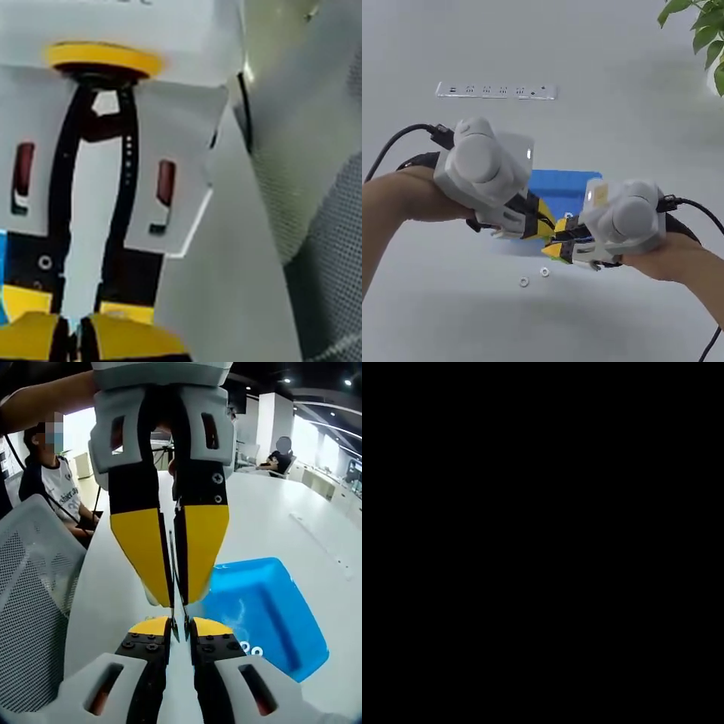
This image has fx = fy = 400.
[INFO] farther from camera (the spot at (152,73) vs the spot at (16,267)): The spot at (16,267)
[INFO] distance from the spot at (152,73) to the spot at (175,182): 6.0 centimeters
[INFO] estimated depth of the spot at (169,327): 25.1 centimeters
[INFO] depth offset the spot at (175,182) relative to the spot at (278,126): -22.0 centimeters
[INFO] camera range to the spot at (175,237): 14.3 centimeters
